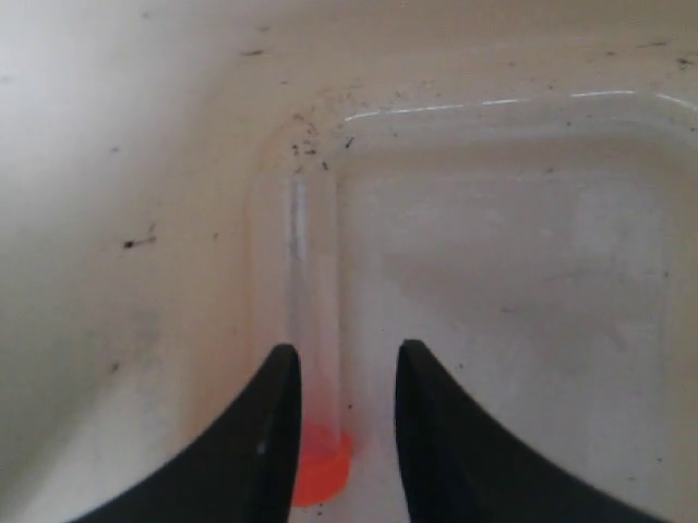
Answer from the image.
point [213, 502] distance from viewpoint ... 2.4 inches.
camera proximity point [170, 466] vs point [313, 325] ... Point [170, 466].
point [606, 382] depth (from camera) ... 6.2 inches.
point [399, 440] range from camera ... 4.4 inches.
